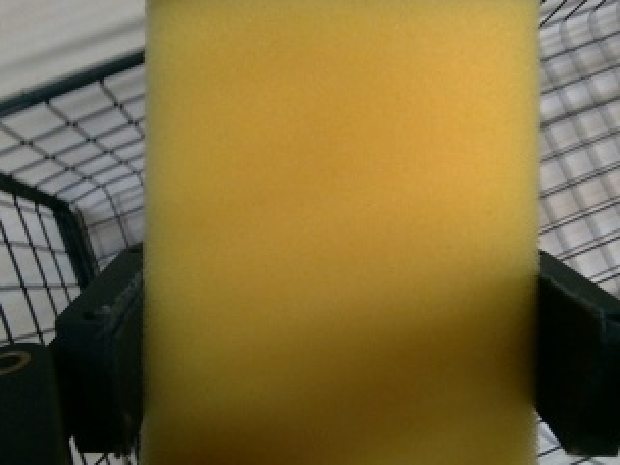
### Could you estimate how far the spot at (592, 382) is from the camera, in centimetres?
6.8 cm.

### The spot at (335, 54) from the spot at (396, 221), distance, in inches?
1.1 in.

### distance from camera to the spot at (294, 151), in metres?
0.067 m.

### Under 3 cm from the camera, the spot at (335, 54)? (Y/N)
N.

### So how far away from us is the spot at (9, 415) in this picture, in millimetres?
51 mm.

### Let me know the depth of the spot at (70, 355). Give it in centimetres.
6.3 cm.

